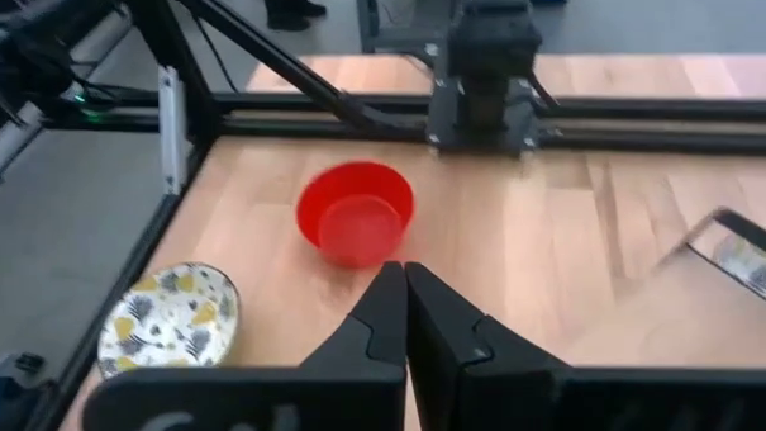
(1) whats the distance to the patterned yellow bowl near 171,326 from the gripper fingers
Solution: The patterned yellow bowl near 171,326 sits 35.3cm from the gripper's fingertips.
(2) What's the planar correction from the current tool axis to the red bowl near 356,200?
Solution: To center the red bowl near 356,200 on the tool axis, the gripper moves 1.7cm left and 9.1cm down.
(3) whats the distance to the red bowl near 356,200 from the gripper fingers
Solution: The red bowl near 356,200 sits 36.8cm from the gripper's fingertips.
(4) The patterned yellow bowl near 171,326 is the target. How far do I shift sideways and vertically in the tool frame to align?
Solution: Aligning the claw with the patterned yellow bowl near 171,326 in the gripper frame takes 19.3cm left and 17.8cm down.
